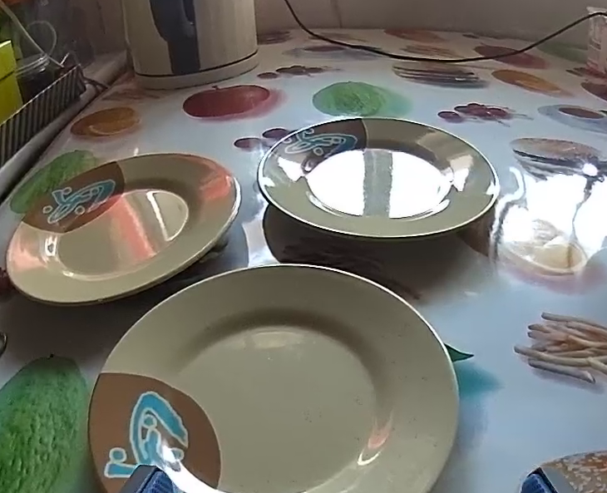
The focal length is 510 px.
Operator: What distance is the large plate at pixel (276, 416) from the camera at, in metres?
Robot: 0.196
Operator: What distance is the point at (552, 73) from the camera at, in metres?
Robot: 0.559
Operator: What distance is the point at (548, 380) from the camera at, in metres?
Robot: 0.202
Operator: What distance is the point at (510, 7) from the camera at, in metres?
Robot: 0.668
Operator: What distance is the point at (33, 382) from the camera at, in metres?
Robot: 0.221
Operator: What distance is the point at (167, 379) from the camera at, in metres?
Robot: 0.210
Operator: Roughly how far is the large plate at pixel (276, 416) from the point at (548, 380) in the actual scene, in metres?
Robot: 0.120
Operator: Need the farther of the point at (126, 152) and the point at (263, 268) from the camera.
Robot: point at (126, 152)
